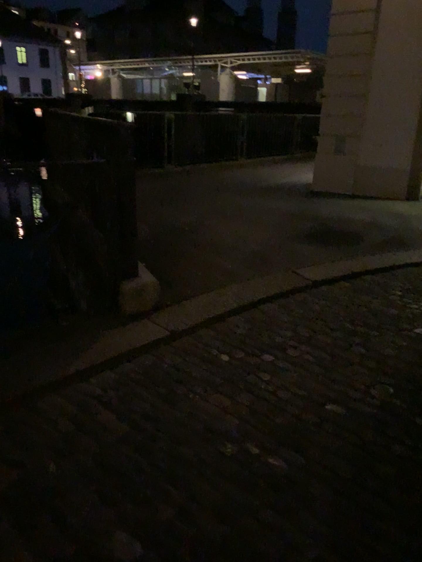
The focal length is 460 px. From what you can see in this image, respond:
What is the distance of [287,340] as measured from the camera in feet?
9.44

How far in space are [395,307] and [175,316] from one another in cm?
155

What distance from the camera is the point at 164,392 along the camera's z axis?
2.34 metres

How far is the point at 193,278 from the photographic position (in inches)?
147

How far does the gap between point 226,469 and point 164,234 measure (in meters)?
3.20

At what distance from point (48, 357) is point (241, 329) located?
120 centimetres

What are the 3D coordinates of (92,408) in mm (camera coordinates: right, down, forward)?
(-561, 637, 2213)

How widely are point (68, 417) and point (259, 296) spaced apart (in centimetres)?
178

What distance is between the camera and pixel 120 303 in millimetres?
3074

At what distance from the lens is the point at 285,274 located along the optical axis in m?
3.92

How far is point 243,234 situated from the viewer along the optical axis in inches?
191

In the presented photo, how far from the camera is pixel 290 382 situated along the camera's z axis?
2.43m

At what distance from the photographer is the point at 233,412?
7.13 ft

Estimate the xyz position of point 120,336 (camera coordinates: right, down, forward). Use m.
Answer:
(-0.54, 0.37, 2.83)

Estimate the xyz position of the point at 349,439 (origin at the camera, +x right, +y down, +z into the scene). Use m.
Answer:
(0.59, 0.70, 1.98)

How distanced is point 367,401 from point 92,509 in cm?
133

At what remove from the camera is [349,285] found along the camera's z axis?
146 inches
